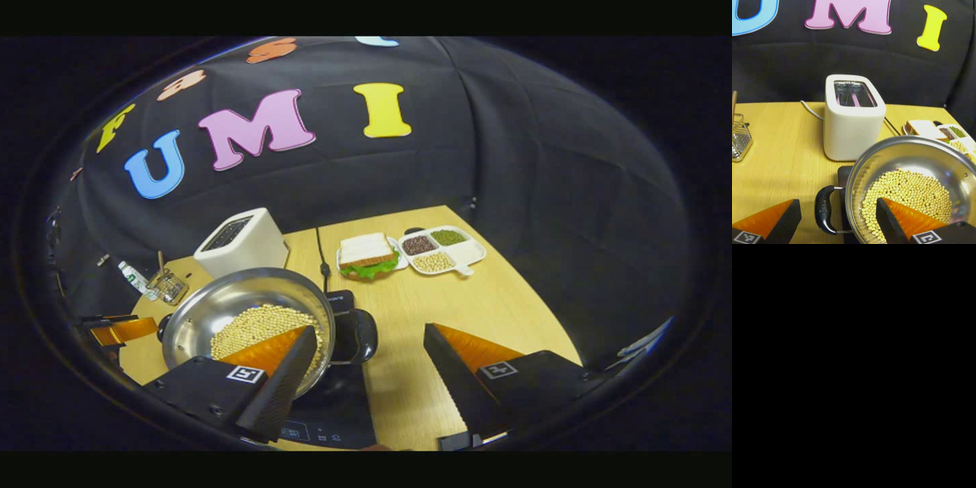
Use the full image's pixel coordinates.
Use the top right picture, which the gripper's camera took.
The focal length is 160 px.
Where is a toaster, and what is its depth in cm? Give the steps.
Position in the image: (853, 117)
Edges: (823, 116), (883, 120)
Size in the image = sqrt((883 - 823)^2 + (120 - 116)^2) = 60 px
Physical size ≈ 11.5 cm
Depth = focal length * physical size / size in the image = 160 * 11.5 / 60 = 30.7 cm
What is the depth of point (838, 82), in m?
0.416
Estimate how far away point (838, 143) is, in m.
0.332
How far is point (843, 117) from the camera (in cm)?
28.9
